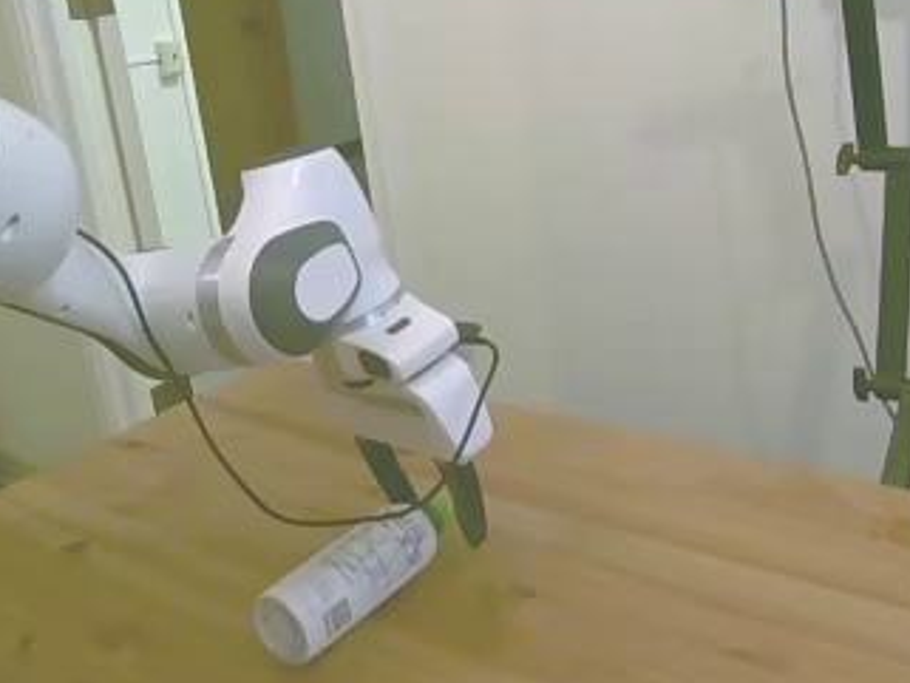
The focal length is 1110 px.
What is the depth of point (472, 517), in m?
0.891
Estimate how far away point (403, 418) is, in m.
0.863
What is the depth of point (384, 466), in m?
0.949
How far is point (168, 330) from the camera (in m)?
0.778
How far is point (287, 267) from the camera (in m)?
0.744
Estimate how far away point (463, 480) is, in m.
0.876
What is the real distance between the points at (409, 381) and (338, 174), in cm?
16.1
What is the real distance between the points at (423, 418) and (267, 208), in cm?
19.9
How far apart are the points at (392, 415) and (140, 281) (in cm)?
22.2
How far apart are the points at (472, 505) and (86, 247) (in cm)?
36.2
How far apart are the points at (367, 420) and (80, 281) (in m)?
0.275
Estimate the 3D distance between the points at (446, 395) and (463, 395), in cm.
1.5
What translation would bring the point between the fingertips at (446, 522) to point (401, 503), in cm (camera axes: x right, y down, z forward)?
-3.9, -1.2, 2.0
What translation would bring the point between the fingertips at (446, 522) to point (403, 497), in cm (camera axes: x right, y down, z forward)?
-3.7, -1.6, 2.2
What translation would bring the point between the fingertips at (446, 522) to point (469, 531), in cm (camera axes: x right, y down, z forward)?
1.8, -0.6, -4.9
